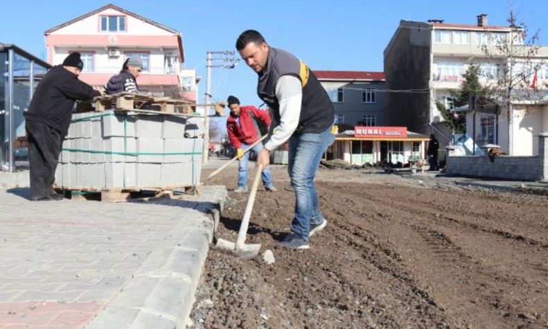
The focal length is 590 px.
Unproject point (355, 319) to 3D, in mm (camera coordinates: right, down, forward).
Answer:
(474, 904, 3447)

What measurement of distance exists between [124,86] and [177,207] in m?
2.26

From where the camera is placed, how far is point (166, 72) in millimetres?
51369

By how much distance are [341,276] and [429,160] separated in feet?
80.7

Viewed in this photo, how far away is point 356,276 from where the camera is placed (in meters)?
4.39

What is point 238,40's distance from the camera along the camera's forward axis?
17.2ft

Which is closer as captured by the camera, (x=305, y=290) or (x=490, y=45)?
(x=305, y=290)

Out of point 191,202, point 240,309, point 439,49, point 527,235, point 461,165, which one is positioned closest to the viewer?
point 240,309

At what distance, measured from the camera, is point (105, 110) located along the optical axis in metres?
7.78

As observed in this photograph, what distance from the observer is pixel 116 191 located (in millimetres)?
7913

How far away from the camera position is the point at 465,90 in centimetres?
4514

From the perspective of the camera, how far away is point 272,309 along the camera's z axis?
3504 mm

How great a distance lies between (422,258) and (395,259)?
275 mm

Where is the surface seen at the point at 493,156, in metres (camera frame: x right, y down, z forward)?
(6.96, -0.27, 18.76)

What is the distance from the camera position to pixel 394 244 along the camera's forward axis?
564 centimetres

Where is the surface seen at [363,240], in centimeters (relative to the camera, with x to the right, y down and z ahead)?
(89, 76, 592)

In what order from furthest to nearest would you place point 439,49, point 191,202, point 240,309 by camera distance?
point 439,49, point 191,202, point 240,309

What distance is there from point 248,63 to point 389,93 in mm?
56669

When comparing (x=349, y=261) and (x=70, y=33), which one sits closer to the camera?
(x=349, y=261)

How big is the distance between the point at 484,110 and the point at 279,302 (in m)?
24.3

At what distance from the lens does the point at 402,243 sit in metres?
5.78

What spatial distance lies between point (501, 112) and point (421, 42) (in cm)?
2563

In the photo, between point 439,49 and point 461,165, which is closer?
point 461,165
